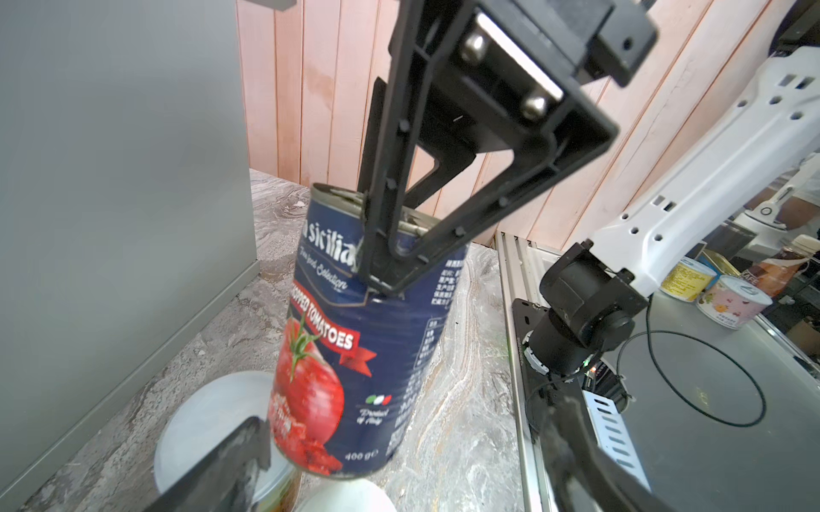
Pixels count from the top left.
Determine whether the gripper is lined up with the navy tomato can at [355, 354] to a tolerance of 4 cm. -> yep
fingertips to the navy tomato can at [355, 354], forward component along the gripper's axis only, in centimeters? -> about 2.3 cm
